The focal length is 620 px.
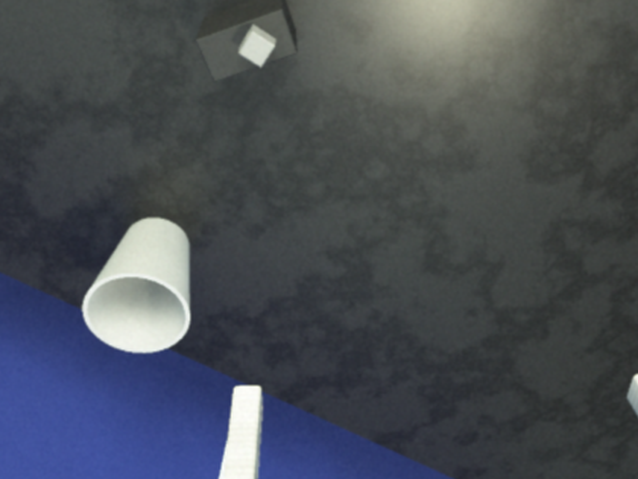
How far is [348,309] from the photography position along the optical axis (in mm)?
614

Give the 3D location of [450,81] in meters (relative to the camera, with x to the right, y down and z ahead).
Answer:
(0.104, -0.125, 0.484)

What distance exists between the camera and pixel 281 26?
1.303 feet

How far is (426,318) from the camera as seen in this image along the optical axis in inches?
24.67

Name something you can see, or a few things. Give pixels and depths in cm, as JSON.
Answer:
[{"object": "cup", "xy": [138, 300], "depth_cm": 53.7}, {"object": "block", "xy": [257, 46], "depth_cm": 38.7}]

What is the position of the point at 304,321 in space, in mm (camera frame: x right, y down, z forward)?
(-14, 82, 620)

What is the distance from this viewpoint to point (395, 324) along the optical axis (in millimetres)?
629

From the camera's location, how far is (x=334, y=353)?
0.648 meters

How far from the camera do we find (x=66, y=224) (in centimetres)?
54.1

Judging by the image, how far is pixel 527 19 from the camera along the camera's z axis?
18.07 inches

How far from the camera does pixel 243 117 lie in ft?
1.616
